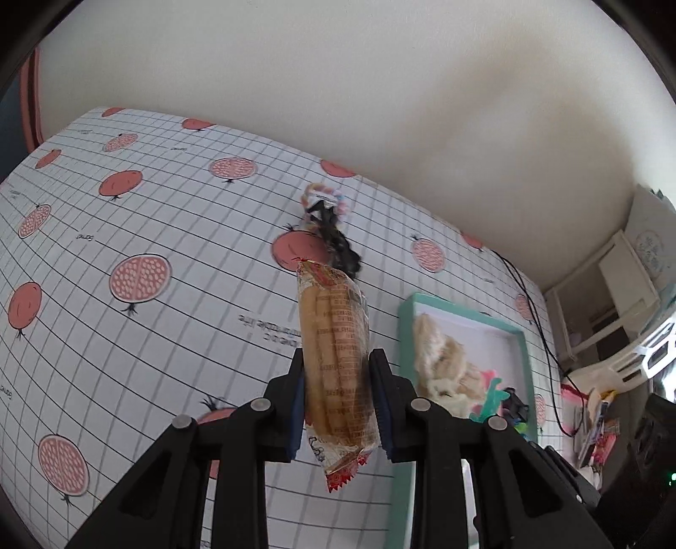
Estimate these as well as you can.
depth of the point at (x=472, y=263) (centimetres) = 41
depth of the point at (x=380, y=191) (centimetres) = 41
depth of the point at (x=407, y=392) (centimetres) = 9
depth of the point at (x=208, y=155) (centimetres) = 32
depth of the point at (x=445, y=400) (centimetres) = 20
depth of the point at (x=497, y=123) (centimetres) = 31
